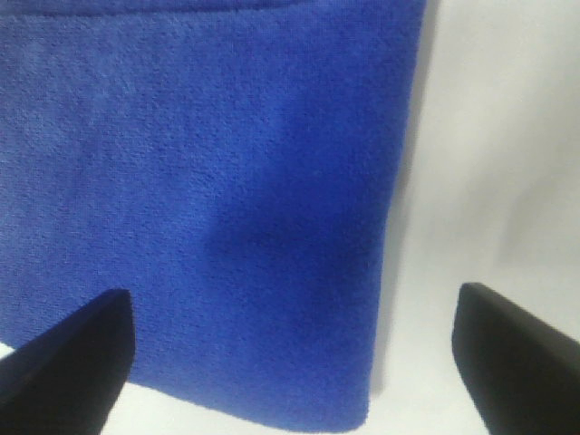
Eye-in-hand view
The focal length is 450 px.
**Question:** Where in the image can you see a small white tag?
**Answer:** Not in the image

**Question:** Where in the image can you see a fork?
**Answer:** No fork in view

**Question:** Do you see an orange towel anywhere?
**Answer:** No

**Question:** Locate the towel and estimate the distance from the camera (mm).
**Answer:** (208, 181), 141 mm

